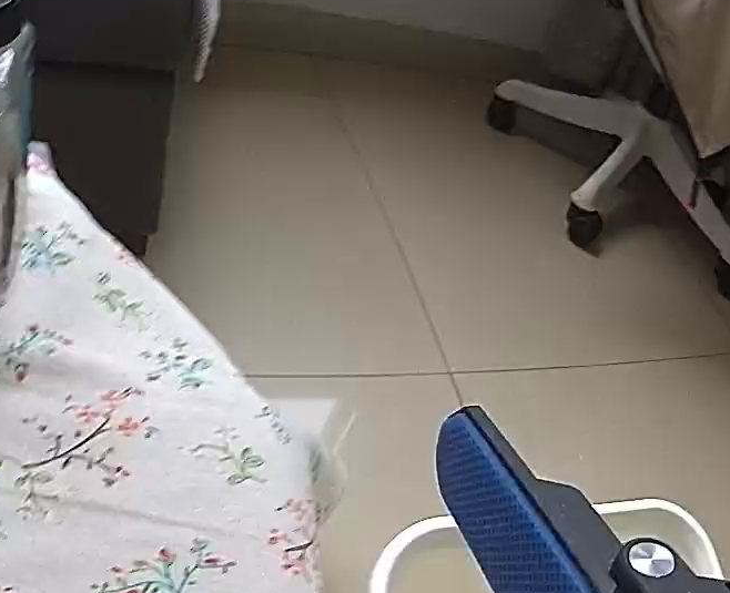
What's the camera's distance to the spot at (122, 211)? 675 millimeters
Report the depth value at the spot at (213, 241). 804 millimeters
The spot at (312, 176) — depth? 957 millimeters
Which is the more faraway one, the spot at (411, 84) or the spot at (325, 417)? the spot at (411, 84)
